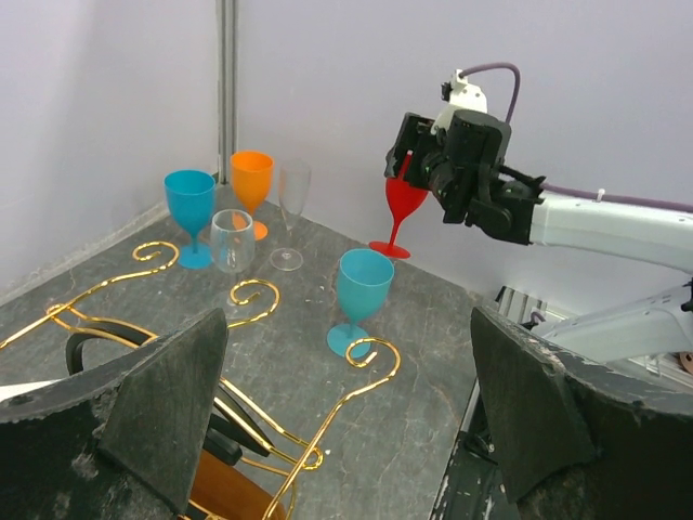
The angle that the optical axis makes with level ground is 38°.
